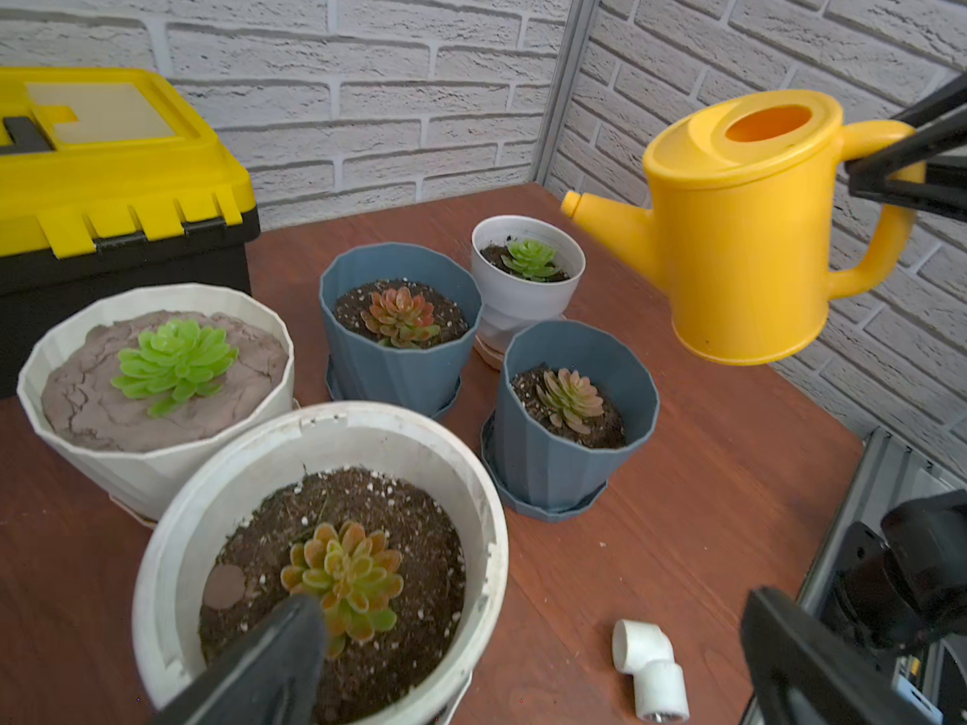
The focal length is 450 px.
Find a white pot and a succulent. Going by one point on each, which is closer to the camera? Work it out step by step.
White pot: pixel (143, 479), depth: about 25.8 cm
Succulent: pixel (174, 363), depth: about 28.5 cm
Compare the depths: 25.8 < 28.5
Closer to the camera: white pot
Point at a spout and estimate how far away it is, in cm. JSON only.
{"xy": [632, 223], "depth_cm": 27.6}
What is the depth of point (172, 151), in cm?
34.5
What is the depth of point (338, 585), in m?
0.233
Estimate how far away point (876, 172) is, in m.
0.220
